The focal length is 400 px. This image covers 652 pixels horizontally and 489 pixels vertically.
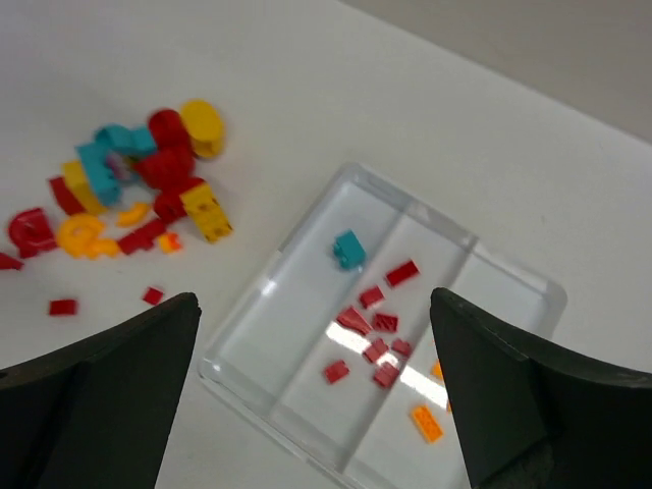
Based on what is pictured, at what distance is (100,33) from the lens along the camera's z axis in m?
0.56

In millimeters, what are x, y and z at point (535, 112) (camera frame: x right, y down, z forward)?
(264, -172, 508)

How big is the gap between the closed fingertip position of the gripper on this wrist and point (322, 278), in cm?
27.8

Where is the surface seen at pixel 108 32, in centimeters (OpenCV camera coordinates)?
(-30.9, -30.3, 56.0)

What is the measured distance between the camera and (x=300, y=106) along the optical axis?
1.682ft

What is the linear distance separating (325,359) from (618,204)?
382 mm

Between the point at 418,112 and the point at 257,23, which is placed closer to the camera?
the point at 418,112

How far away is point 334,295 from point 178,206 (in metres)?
0.19

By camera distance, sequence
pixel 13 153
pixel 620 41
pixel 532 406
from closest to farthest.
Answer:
pixel 532 406 < pixel 620 41 < pixel 13 153

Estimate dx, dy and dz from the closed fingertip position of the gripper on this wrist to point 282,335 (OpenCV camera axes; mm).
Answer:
(-40, 70, 257)

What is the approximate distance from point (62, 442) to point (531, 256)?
459mm

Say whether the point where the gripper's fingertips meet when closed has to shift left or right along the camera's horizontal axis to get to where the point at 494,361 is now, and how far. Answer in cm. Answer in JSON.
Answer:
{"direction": "right", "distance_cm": 4.4}

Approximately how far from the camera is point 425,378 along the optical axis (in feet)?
1.29

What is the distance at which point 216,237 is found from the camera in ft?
1.45

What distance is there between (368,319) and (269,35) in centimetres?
41.3

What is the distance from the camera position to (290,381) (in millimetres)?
390

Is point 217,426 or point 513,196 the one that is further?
point 513,196

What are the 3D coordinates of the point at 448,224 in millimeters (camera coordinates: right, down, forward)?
(128, -24, 426)

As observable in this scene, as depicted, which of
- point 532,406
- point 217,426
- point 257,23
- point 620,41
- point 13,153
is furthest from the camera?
point 257,23

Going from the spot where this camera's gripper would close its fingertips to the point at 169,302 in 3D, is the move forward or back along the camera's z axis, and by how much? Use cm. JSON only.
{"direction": "back", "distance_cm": 1.9}

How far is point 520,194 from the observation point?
1.536ft

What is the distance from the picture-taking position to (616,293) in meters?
0.43

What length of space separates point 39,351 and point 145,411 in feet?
1.30

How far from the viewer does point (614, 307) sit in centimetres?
42.2

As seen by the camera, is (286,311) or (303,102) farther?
(303,102)

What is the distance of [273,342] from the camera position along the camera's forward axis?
404 mm

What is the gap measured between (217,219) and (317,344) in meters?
0.17
